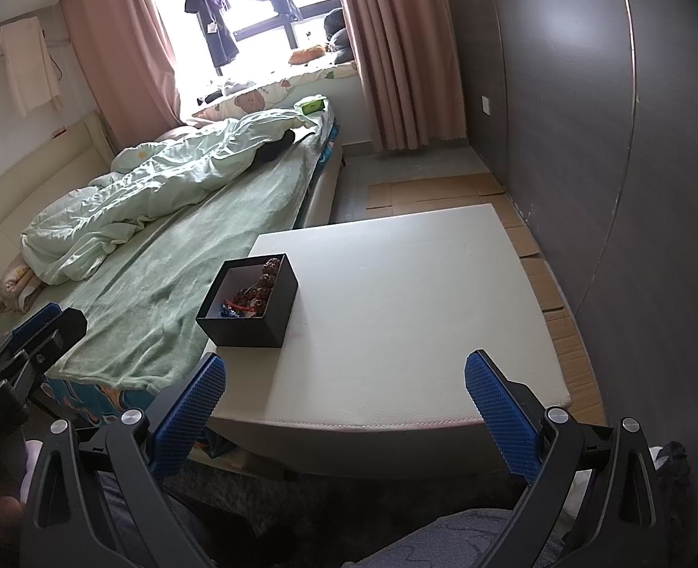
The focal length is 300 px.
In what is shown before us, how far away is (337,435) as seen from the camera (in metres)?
0.279

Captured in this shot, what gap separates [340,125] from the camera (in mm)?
1758

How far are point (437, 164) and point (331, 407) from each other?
1.631m

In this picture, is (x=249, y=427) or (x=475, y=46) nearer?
(x=249, y=427)

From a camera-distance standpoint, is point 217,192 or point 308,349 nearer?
point 308,349

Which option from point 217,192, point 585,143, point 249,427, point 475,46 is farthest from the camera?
point 475,46

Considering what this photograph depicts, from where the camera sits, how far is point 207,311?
1.221 feet

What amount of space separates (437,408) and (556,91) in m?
0.882

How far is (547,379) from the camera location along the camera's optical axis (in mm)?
243

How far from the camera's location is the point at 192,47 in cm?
170.6

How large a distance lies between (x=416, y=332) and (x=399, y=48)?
1637mm

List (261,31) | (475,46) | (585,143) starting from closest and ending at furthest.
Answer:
(585,143), (475,46), (261,31)

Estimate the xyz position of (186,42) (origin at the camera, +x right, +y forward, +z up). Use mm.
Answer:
(-1337, 1585, 1972)

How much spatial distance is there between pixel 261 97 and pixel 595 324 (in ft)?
6.866

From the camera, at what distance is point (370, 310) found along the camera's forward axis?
0.380 meters

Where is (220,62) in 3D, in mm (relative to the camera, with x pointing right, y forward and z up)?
(-1013, 1727, 1732)

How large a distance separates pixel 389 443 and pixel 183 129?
2.039m

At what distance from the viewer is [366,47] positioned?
1278 mm

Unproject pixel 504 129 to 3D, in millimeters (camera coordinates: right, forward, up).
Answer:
(687, 1058, 665)

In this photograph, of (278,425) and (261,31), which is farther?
(261,31)

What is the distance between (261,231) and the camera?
2.029 ft

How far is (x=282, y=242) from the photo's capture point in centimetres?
53.5

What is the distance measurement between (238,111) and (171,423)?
2.141 m
